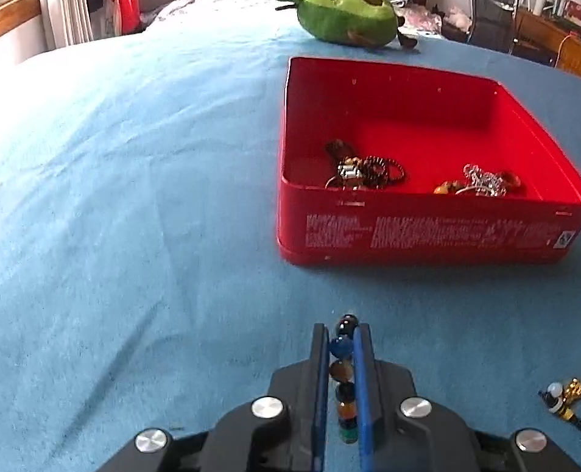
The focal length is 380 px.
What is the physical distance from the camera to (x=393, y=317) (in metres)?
0.234

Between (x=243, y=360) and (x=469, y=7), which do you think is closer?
(x=243, y=360)

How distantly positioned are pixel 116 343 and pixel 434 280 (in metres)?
0.222

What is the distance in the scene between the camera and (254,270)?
0.844 ft

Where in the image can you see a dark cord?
(563, 393)

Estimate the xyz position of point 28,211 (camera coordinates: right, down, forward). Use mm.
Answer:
(-254, -26, 296)

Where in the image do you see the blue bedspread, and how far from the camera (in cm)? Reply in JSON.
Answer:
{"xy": [65, 243], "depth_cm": 27.0}

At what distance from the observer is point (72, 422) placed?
17.7 cm

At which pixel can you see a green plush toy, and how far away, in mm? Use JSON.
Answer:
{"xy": [345, 14], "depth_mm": 552}

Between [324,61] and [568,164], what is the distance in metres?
0.267

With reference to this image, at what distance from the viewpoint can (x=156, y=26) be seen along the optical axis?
5.976 ft

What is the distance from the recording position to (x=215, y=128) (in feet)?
1.262

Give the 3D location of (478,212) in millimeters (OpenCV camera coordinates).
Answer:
(124, -17, 225)

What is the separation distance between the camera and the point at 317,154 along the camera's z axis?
1.168 ft

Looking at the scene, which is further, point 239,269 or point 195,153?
point 195,153

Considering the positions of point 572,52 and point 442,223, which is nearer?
point 442,223

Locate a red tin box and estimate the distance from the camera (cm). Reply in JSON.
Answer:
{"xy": [430, 231], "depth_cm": 23.8}

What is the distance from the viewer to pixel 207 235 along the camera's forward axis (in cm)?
27.8

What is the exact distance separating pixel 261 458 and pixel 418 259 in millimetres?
215

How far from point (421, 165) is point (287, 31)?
1.506ft

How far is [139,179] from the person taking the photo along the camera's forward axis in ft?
1.068
